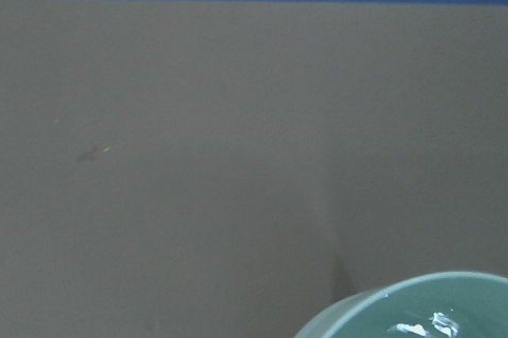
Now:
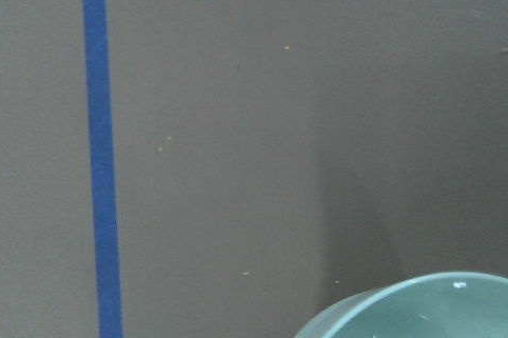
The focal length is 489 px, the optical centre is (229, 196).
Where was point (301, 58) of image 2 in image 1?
out of view
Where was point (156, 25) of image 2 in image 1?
out of view
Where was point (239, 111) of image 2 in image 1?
out of view
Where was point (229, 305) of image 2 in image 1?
out of view
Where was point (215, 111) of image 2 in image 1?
out of view
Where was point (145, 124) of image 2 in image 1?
out of view
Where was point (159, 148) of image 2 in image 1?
out of view
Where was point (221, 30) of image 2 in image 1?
out of view
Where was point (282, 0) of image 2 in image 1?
out of view
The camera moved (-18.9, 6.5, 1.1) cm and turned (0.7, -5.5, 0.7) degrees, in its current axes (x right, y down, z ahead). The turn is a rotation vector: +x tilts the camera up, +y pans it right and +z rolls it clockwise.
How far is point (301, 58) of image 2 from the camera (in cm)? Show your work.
Same point in image 1: out of view, so can't triangulate
Estimated depth ≈ 21.9 cm
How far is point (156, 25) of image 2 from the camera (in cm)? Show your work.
Same point in image 1: out of view, so can't triangulate
Estimated depth ≈ 21.8 cm
